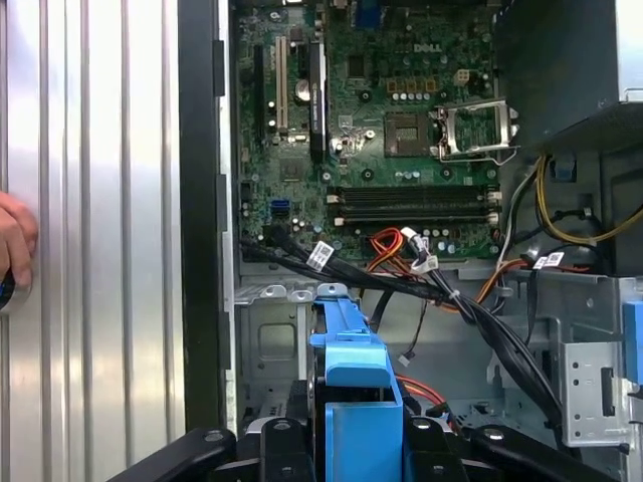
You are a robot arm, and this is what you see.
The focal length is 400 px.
Along the viewing direction, how far away is the blue carrier @ (352, 373)? A rough figure will do. Tell me briefly.

That's 113 mm.

Any idea how far the blue carrier @ (352, 373) is from point (27, 342)? A rough figure will do. Tell me briefly.

About 405 mm, straight-line.

Of point (194, 239) and point (50, 272), which one is farther from the camera? Tell me briefly.

That would be point (50, 272).

What's the distance from my viewpoint to point (83, 82)? A rough figure will do. Tell me briefly.

That's 390 mm.

Give me the range from the camera to point (442, 181). A rough figure will do. Tell me briefly.

377 mm.

